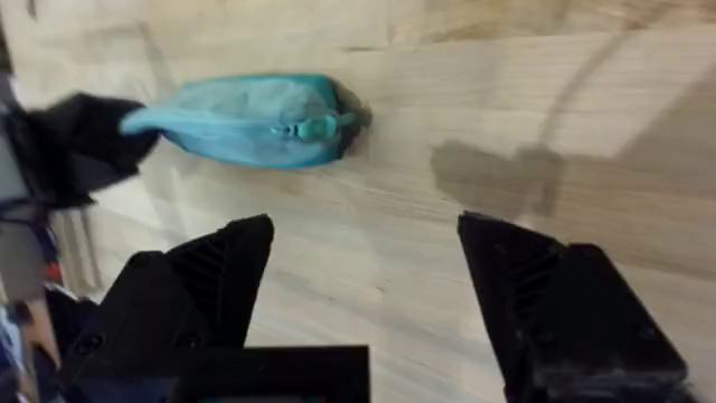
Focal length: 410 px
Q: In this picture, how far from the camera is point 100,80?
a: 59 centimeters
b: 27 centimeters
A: a: 59 centimeters
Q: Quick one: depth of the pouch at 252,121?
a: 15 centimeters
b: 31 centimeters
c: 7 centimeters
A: b: 31 centimeters
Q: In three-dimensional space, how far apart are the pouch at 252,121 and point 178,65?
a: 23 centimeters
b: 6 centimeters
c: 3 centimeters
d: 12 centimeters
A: a: 23 centimeters
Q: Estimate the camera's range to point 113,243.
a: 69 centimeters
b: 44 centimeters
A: a: 69 centimeters
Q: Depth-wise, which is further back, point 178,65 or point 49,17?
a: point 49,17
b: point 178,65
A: a: point 49,17
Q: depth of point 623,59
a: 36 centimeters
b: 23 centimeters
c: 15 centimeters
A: b: 23 centimeters
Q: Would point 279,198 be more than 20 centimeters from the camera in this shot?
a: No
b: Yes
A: b: Yes
